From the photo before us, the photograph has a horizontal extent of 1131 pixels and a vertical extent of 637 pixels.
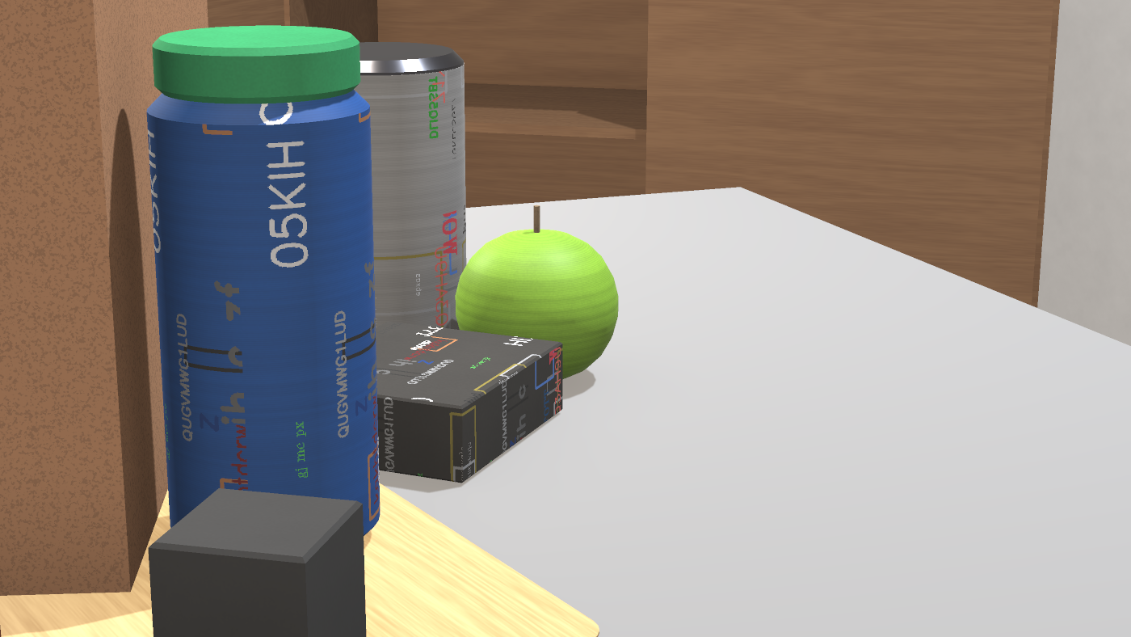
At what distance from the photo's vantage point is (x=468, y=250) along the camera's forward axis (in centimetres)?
92.2

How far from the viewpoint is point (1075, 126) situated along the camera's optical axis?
3.585 m

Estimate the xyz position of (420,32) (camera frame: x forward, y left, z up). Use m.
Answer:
(2.149, 0.169, 0.333)

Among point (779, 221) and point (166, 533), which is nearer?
point (166, 533)

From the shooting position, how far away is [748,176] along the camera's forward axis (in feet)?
5.941

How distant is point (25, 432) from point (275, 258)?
82mm

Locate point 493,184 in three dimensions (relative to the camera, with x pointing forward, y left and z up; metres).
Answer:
(2.176, 0.085, 0.158)

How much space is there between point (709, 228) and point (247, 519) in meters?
0.545

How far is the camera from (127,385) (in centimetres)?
51.5

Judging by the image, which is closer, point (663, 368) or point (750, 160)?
point (663, 368)

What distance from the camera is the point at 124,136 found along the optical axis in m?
0.517

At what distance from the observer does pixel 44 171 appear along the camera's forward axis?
1.582 ft

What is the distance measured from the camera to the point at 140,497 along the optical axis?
0.536 m

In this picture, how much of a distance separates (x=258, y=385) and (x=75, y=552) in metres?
0.069

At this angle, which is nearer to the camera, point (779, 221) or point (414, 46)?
point (414, 46)

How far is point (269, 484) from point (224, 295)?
0.056 meters

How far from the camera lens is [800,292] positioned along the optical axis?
0.843 metres
